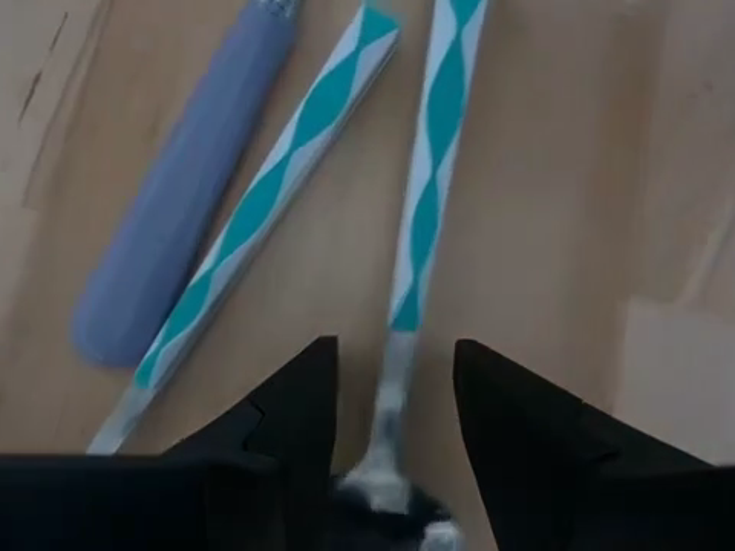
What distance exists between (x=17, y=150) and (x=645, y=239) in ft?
0.49

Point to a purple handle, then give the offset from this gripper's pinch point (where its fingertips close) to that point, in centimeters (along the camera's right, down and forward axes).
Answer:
[179,199], offset (-4.9, -3.7, -0.3)

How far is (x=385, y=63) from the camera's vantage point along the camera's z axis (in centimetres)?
11.9

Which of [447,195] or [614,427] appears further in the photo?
[447,195]

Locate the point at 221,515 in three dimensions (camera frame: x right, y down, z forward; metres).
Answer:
(-0.012, 0.019, 0.038)

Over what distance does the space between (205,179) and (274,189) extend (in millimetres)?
16

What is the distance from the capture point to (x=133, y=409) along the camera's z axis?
101mm

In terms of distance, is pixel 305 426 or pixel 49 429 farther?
pixel 49 429

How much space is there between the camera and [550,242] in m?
0.12

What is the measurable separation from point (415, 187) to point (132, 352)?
0.07 metres

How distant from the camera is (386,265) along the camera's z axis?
0.12 m

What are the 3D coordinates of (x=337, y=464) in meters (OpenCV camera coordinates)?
(-0.006, 0.041, 0.107)

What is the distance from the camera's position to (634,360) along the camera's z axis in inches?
4.71

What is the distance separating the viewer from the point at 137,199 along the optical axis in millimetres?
106

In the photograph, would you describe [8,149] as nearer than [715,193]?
Yes

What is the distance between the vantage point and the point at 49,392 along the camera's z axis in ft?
0.33

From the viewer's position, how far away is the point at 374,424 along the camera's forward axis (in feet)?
0.35

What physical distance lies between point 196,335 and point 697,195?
0.13 meters
